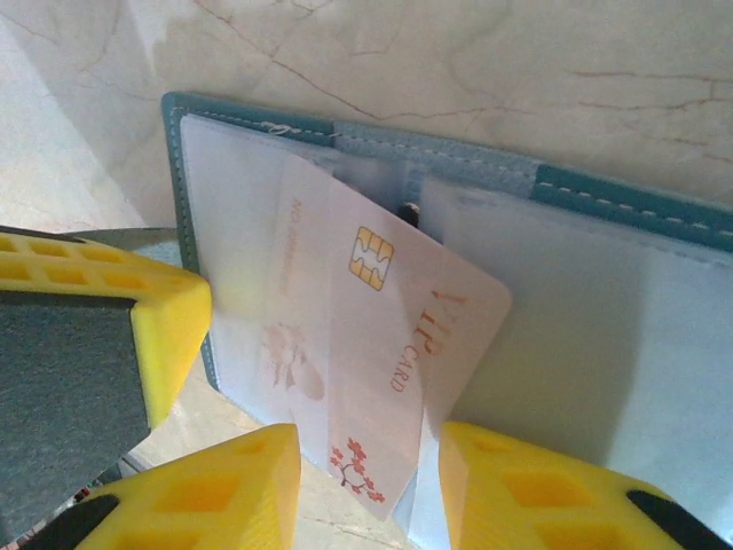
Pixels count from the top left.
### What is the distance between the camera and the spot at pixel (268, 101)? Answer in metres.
0.105 metres.

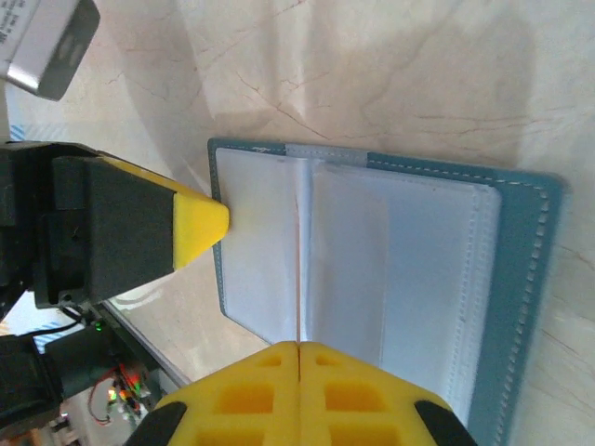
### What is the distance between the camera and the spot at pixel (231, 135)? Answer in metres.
0.181 metres.

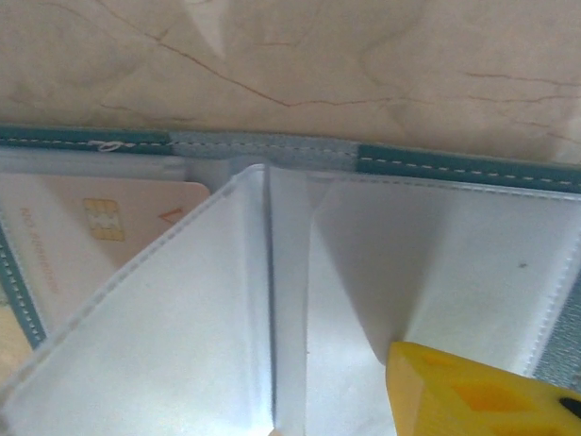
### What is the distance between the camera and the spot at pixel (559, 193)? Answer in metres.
0.079 metres.

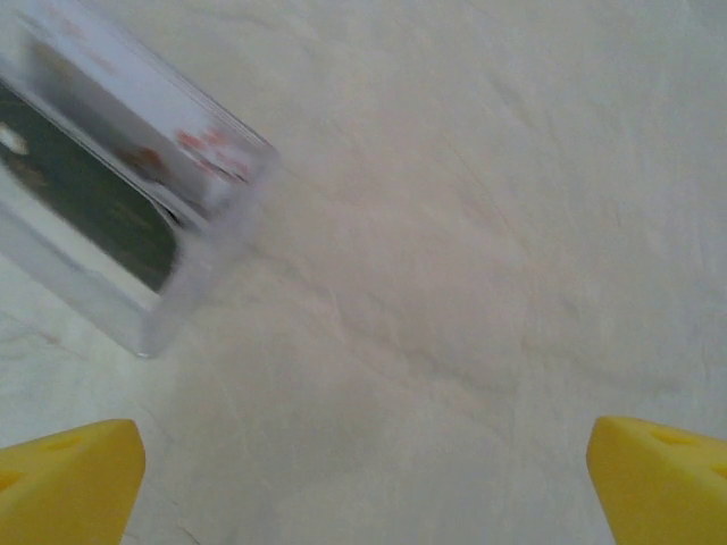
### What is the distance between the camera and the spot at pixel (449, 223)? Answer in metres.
0.221 metres.

